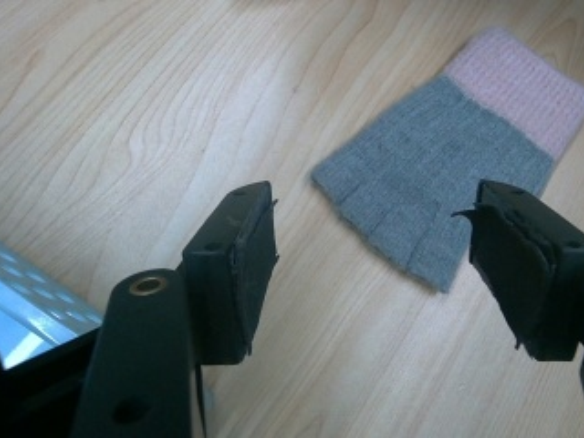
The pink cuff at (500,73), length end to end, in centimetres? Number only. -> 8.8
